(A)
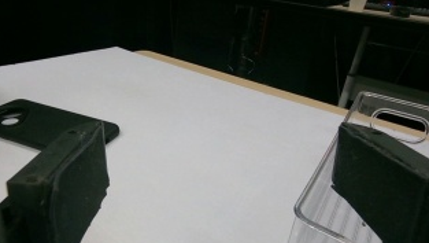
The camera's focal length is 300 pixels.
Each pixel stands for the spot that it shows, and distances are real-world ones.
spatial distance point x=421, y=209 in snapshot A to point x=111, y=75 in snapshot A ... 0.53m
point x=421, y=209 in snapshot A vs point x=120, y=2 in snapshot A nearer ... point x=421, y=209 in snapshot A
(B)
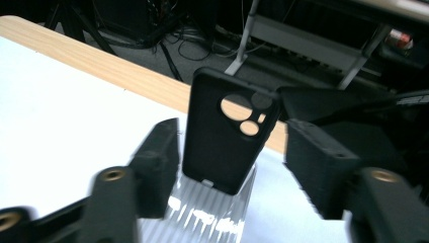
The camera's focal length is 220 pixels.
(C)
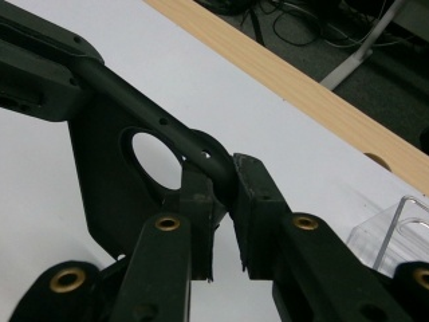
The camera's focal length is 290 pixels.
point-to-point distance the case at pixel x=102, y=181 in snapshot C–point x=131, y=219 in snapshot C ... 0.02m
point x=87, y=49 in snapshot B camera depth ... 0.49m
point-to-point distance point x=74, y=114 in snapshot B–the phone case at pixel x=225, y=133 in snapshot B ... 0.25m
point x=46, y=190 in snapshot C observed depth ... 0.27m
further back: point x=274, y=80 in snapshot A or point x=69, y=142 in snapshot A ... point x=274, y=80 in snapshot A
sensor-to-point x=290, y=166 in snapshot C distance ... 0.34m
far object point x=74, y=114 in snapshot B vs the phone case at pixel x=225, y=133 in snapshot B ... point x=74, y=114 in snapshot B
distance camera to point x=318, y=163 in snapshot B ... 0.08m
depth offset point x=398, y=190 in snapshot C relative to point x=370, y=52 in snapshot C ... -1.27m
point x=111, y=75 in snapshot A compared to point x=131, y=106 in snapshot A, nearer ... point x=131, y=106 in snapshot A
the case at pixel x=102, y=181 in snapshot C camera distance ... 0.13m
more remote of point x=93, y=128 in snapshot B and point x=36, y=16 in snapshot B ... point x=36, y=16 in snapshot B
